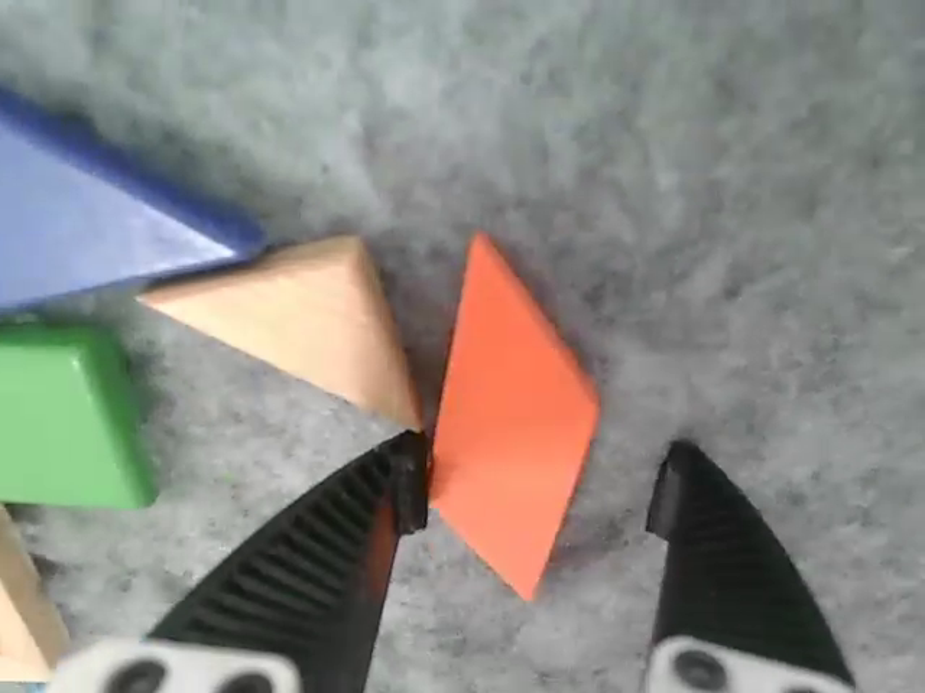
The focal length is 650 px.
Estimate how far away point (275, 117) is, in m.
0.092
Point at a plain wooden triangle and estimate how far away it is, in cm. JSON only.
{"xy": [311, 319], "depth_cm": 10.0}
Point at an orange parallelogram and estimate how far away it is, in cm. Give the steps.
Pixel: (513, 412)
Edge pixels: (440, 404), (594, 433)
Size in pixels = sqrt((594 - 440)^2 + (433 - 404)^2) = 157 px
Physical size: about 2.5 cm
Distance = focal length * physical size / size in pixels = 650 * 2.5 / 157 = 10.4 cm
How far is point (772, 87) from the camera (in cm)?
8.5
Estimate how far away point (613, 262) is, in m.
0.099
